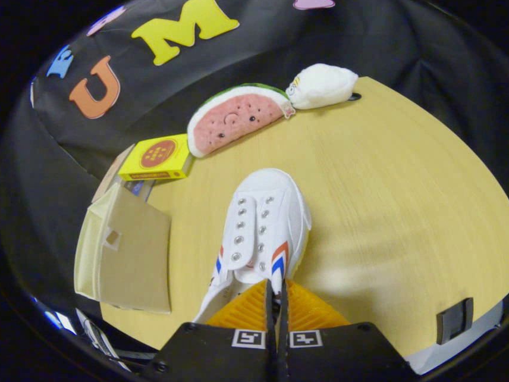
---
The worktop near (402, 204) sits 21.3 centimetres from the camera.
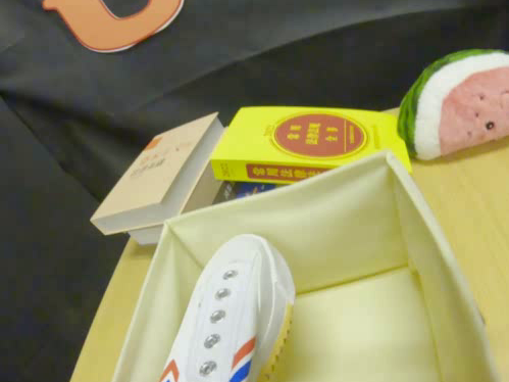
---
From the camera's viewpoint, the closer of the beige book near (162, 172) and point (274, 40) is the beige book near (162, 172).
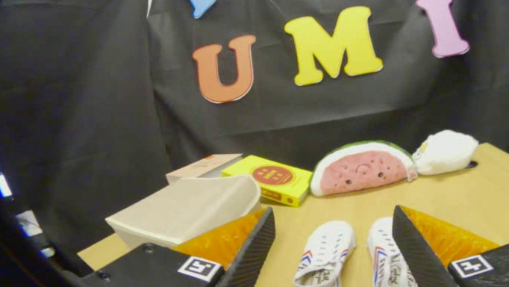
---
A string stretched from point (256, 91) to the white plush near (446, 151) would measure 76.1 centimetres.
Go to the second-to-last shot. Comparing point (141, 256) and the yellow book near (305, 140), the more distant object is point (141, 256).
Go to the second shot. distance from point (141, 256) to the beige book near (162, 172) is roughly 17.1 centimetres
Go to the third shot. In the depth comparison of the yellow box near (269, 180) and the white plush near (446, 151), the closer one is the white plush.
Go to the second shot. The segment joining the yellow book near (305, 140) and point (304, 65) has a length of 31.8 centimetres.
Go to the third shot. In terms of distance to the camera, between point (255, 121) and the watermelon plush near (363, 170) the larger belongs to point (255, 121).
